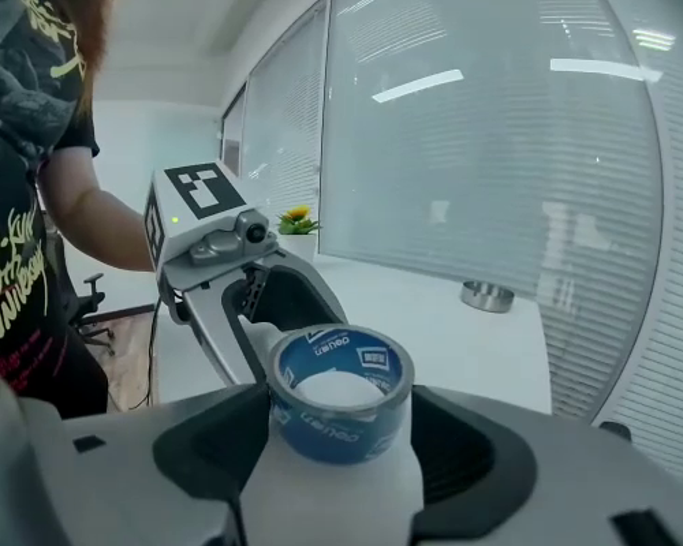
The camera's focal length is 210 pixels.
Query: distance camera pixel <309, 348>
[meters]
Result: 0.136 meters
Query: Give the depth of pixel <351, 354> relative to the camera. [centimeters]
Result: 14.0 centimeters
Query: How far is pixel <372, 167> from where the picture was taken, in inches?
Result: 26.6 inches
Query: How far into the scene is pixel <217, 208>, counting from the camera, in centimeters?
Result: 14.3 centimeters
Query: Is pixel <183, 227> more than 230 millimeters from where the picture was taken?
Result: No
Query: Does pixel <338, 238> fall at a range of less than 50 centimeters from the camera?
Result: No
